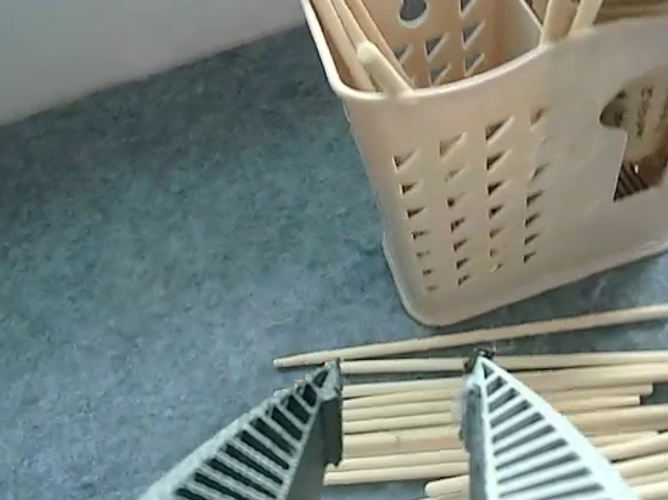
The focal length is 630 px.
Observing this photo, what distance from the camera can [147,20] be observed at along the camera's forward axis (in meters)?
0.452

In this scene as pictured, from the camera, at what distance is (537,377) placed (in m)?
0.280

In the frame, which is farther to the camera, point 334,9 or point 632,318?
point 632,318

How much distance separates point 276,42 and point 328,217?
170 mm

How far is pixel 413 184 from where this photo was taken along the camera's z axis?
22.0cm

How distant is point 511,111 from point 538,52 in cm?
2.1

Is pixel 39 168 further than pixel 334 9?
Yes

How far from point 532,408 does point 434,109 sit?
4.12 inches

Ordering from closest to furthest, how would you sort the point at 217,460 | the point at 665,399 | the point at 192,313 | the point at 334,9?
1. the point at 217,460
2. the point at 334,9
3. the point at 665,399
4. the point at 192,313

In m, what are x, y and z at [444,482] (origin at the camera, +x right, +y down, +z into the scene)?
(0.047, 0.100, 0.266)

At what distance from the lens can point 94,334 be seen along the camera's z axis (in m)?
0.369

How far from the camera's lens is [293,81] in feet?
1.452

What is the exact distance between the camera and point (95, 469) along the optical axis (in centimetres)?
32.1

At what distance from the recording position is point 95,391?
1.138ft

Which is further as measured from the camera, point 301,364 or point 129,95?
point 129,95

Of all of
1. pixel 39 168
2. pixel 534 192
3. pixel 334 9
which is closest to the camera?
pixel 334 9

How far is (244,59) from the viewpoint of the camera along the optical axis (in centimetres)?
47.0

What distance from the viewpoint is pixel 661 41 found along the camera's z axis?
18.4cm

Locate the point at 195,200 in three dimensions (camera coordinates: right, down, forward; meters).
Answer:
(-0.087, -0.031, 0.406)

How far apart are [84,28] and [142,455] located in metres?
0.294

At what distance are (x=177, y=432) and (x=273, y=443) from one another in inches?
8.97

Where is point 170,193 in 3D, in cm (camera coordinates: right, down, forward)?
(-10.5, -3.6, 41.5)
